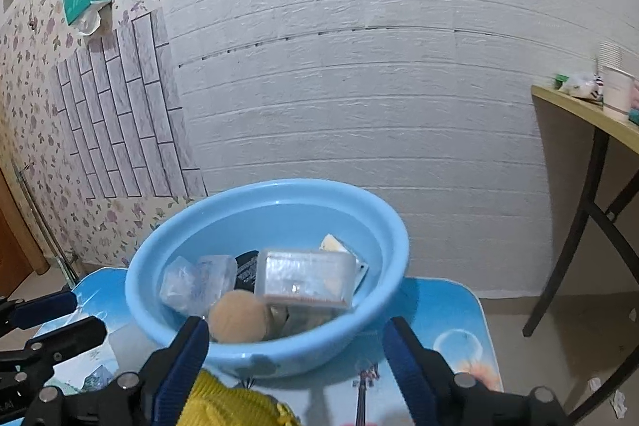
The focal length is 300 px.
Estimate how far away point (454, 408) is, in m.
0.06
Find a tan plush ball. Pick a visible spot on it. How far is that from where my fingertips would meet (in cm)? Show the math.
Where the fingertips would meet: pixel (298, 322), depth ≈ 12.9 cm
Tan plush ball: pixel (238, 317), depth ≈ 18.4 cm
Forward = object depth − fingertip depth = 18.4 − 12.9 = 5.5 cm
Right of the fingertips ≈ -3.8 cm
Down from the fingertips ≈ 1.3 cm
Distance = √(forward² + right² + down²) = √(5.5² + (-3.8)² + 1.3²) = 6.8 cm
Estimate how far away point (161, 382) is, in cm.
7.2
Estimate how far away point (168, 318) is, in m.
0.24
